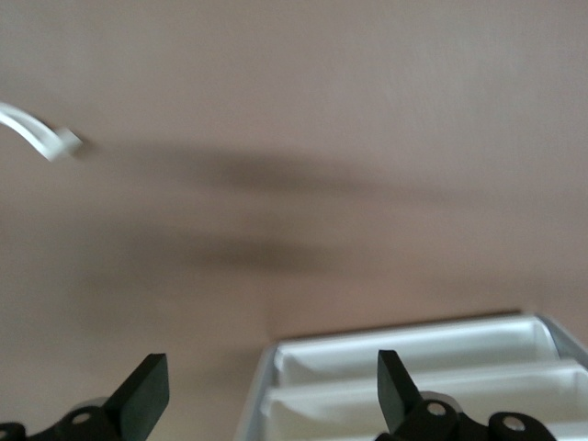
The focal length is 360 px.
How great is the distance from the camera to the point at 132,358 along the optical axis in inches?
16.24

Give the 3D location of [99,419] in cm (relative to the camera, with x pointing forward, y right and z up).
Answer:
(10.2, -5.7, -5.7)

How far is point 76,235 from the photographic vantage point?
37.0 cm

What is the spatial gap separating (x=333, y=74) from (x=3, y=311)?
44.9 cm

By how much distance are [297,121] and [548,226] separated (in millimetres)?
246

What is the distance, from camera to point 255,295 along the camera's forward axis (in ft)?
1.218

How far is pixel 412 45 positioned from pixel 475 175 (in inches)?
4.89

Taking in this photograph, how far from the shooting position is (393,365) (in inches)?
5.27

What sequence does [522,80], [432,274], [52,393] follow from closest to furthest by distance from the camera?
[522,80]
[432,274]
[52,393]

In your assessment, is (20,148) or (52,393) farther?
(52,393)

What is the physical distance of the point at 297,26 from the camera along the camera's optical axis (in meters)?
0.292

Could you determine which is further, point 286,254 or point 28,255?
point 28,255

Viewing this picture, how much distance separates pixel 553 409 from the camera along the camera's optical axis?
0.860 ft

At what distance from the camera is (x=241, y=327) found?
385mm

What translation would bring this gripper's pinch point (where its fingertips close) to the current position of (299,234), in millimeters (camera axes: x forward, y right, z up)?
(182, 13, 52)

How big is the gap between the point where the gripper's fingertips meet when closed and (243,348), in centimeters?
24.6

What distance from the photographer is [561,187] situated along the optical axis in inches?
12.19

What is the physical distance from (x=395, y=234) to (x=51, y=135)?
33.9 cm

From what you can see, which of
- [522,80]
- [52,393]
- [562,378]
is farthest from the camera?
[52,393]

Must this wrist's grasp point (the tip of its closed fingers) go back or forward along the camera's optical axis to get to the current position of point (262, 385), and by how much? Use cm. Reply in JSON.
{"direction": "forward", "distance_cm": 16.1}

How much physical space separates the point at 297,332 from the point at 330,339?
0.036 meters

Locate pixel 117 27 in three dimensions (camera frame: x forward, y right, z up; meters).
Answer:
(0.305, -0.155, 0.171)

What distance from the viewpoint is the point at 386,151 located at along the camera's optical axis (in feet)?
1.035

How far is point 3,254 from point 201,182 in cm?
24.6

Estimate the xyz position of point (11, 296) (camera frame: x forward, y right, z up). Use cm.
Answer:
(40.2, -32.5, -8.2)

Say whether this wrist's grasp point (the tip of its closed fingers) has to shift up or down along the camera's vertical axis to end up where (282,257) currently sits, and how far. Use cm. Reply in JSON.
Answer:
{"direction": "up", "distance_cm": 2.9}
